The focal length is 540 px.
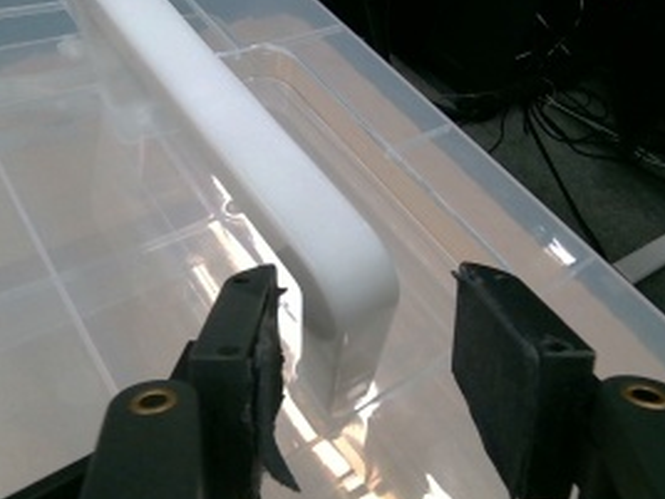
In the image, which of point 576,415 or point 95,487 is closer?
point 95,487

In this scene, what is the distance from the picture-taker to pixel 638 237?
4.725 ft

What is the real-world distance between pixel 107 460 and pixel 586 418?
6.3 centimetres

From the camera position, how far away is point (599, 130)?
1.708m

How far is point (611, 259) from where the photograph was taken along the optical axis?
4.491 ft

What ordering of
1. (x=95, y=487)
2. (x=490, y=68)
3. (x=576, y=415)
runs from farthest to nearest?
(x=490, y=68)
(x=576, y=415)
(x=95, y=487)

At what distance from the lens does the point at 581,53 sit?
1.770 meters

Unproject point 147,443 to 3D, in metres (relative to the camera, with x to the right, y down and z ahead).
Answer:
(-0.022, 0.023, 0.062)

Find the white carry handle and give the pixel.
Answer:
(259, 145)

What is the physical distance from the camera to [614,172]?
5.243 ft

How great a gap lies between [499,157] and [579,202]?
0.809 ft

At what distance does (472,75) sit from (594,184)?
0.467 m

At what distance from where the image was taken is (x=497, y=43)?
147.6 centimetres

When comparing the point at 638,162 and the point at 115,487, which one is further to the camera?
the point at 638,162

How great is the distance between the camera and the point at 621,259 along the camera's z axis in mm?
1349

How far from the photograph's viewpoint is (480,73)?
5.130ft

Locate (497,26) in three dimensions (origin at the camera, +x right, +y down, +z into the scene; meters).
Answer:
(0.436, -0.590, 1.448)

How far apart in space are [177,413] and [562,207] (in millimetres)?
1540
